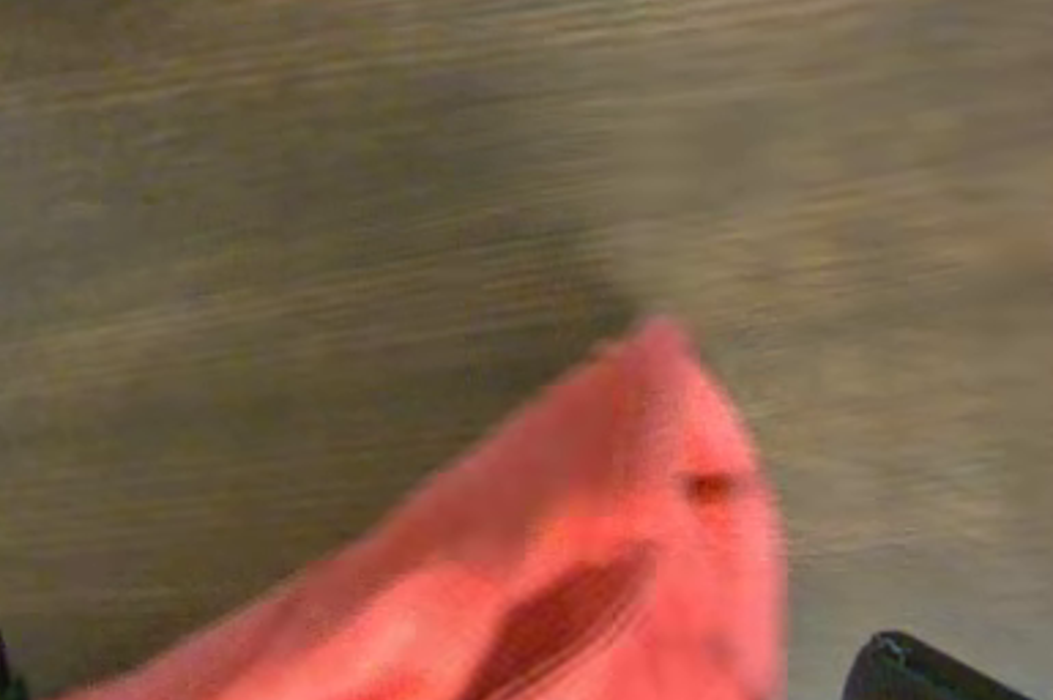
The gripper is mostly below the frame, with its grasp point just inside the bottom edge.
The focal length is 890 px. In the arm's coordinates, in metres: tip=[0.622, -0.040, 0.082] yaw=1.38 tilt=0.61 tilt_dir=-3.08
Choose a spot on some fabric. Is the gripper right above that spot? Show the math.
Fabric: pixel (537, 630)
Spot straight below the gripper: (498, 598)
Gap right in the picture ≈ 0.006 m
Gap up in the picture ≈ -0.006 m
Picture right, in the arm's axes = (cos(yaw), sin(yaw)) = (cos(1.38), sin(1.38)) = (0.190, 0.982)
Picture up, in the arm's axes = (-sin(yaw), cos(yaw)) = (-0.982, 0.190)
Move = gap right × picture right + gap up × picture up = 0.006 × (0.190, 0.982) + (-0.006) × (-0.982, 0.190) = (0.007, 0.005) m
Goal = tip + move = (0.622, -0.040) + (0.007, 0.005) = (0.629, -0.035) m
Distance to move = √(0.007² + 0.005²) = 0.009 m
Lined up (within 0.02 m)? 0.009 < 0.02, so yes
